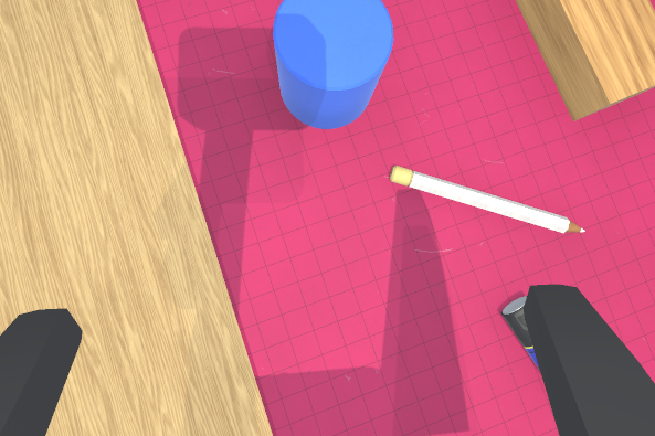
How far away along the pointing direction is the block from the gripper fingertips? A rough figure will do. -> 15 cm ahead.
what's the side-to-side gap from the fingers to the block
A rough figure will do. -> 12 cm right, more or less.
Which of the pencil and the cylinder has the smaller distance to the fingertips? -> The cylinder is the nearer one.
At what distance from the camera does the spot at pixel [379, 296] appear? A rough figure will do. -> I'd estimate 23 cm.
